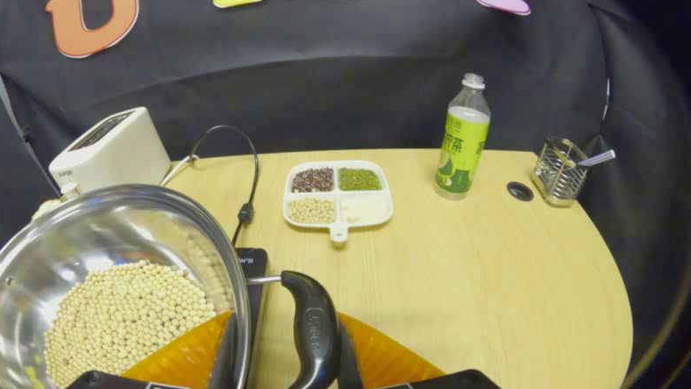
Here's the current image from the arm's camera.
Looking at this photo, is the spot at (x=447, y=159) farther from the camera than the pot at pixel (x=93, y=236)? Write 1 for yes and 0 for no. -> 1
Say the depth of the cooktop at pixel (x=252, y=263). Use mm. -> 269 mm.
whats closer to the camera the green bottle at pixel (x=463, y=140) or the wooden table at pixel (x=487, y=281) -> The wooden table.
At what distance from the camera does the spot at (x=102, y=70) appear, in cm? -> 42.4 cm.
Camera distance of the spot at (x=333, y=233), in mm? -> 358 mm.
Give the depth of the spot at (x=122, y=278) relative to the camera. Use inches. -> 7.1 in.
